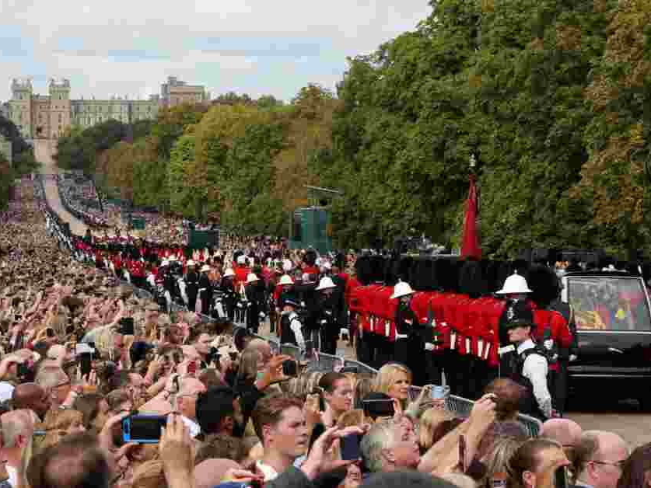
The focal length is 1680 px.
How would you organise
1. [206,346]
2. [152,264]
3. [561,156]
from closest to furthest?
[206,346] < [561,156] < [152,264]

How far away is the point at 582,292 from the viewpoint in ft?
62.4

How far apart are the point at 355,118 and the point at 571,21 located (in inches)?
1014

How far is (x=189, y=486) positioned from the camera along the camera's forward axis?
587 cm

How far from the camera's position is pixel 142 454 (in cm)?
770

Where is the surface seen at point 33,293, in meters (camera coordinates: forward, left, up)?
(31.47, 5.46, -0.92)

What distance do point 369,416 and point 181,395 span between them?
54.5 inches

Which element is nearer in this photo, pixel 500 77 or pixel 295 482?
pixel 295 482

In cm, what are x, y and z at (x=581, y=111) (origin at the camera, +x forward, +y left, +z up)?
(3608, -549, 284)

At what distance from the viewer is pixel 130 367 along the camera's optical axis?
15.2 m

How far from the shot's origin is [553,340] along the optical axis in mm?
15500

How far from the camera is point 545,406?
13553mm

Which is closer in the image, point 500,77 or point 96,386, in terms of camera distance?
point 96,386

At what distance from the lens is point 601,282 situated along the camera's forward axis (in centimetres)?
1912

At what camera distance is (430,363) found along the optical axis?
1983cm

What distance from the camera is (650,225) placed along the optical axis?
31271 mm

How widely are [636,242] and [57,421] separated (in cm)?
2540

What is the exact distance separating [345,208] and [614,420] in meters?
42.0

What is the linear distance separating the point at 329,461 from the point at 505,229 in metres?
32.7

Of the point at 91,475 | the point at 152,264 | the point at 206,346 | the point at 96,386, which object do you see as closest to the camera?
the point at 91,475

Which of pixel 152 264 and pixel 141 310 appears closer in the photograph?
pixel 141 310

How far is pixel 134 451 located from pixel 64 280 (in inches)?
1292

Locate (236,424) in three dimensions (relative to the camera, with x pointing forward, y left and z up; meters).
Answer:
(9.80, 0.52, -1.05)
